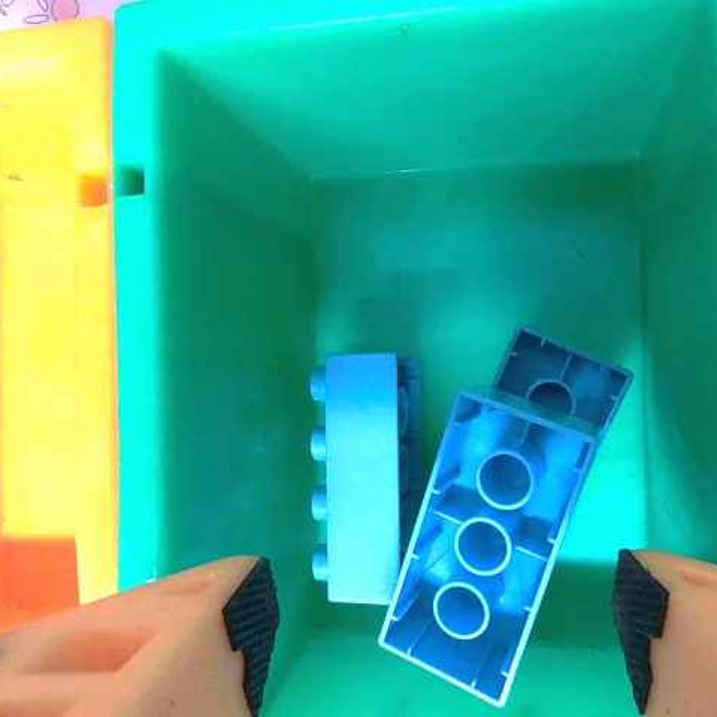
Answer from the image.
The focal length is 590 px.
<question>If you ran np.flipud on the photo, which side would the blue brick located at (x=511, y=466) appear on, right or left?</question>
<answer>right</answer>
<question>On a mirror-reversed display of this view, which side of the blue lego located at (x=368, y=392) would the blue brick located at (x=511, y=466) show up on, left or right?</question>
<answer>left</answer>
